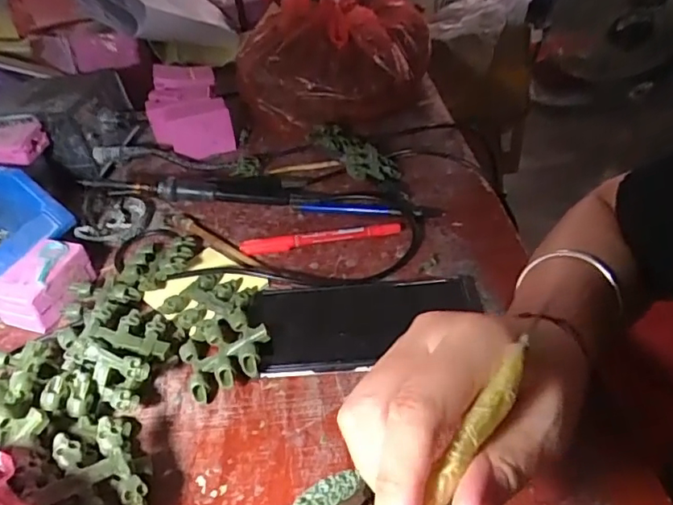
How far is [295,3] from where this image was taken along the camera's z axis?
632 millimetres

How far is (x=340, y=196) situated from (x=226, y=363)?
21.7cm

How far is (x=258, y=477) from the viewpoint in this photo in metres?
0.320

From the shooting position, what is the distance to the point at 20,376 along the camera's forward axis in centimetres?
32.7

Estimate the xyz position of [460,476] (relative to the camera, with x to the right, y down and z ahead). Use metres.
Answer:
(0.043, 0.078, 0.192)

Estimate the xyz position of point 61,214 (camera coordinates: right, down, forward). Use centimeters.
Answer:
(-24.7, -3.4, 47.5)

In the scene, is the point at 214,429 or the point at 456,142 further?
the point at 456,142

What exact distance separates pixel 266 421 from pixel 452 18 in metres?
0.951

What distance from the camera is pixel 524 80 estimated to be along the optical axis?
3.601 ft

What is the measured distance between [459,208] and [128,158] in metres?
0.347

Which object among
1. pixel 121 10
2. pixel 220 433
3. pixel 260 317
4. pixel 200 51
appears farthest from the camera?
pixel 200 51

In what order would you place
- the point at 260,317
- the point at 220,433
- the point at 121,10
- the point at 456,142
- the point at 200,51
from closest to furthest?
the point at 220,433
the point at 260,317
the point at 456,142
the point at 121,10
the point at 200,51

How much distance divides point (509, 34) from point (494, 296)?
2.617ft

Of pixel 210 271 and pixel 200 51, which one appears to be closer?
pixel 210 271

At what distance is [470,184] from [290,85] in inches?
8.85

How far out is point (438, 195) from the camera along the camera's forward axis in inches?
20.41

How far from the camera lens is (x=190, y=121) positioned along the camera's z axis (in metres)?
0.576

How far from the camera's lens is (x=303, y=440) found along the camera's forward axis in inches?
13.19

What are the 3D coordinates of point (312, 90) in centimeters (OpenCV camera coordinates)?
(-2.6, -17.6, 57.9)

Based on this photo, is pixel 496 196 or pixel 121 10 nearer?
pixel 496 196

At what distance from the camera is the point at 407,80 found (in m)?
0.608

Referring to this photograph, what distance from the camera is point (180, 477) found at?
0.323 meters

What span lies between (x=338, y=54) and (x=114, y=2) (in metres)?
0.317
